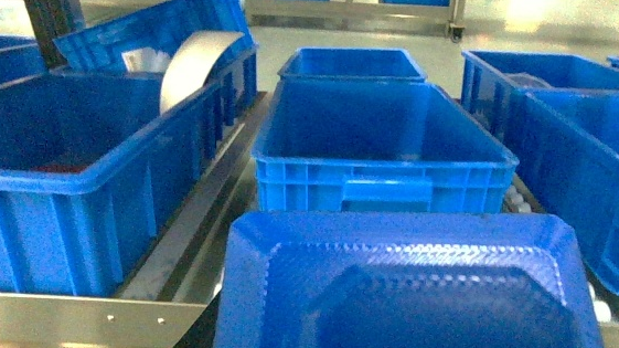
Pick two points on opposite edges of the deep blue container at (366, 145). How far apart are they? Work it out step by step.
True span ≈ 30.9 cm
Endpoints: (255, 145), (503, 147)
Span in the image = √((503 − 255)² + (147 − 145)²) = 248 px
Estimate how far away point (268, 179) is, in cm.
50.7
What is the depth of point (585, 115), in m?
0.861
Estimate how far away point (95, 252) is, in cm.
47.6
